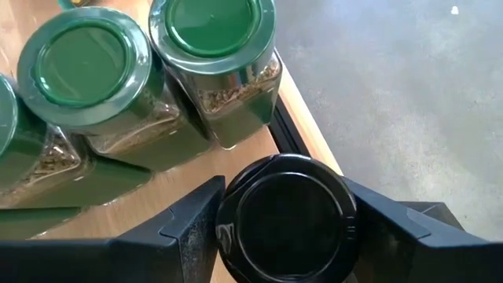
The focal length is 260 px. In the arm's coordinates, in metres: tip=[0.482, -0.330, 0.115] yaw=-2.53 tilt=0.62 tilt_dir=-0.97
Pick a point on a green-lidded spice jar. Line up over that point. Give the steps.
Green-lidded spice jar: at (25, 223)
Where the gripper would land: (281, 187)
Error right in the picture: about -0.134 m
Error up in the picture: about -0.017 m
Picture right, in the arm's axes = (cos(yaw), sin(yaw)) = (cos(-2.53), sin(-2.53)) = (-0.819, -0.574)
Picture up, in the arm's axes = (-sin(yaw), cos(yaw)) = (0.574, -0.819)
Move = error right * picture right + error up * picture up = -0.134 * (-0.819, -0.574) + (-0.017) * (0.574, -0.819) = (0.100, 0.091) m
Goal = tip + move = (0.482, -0.330) + (0.100, 0.091) = (0.582, -0.239) m
Distance to move = sqrt(0.100^2 + 0.091^2) = 0.135 m
Lined up to begin with (within 0.02 m)? 0.135 >= 0.02, so no
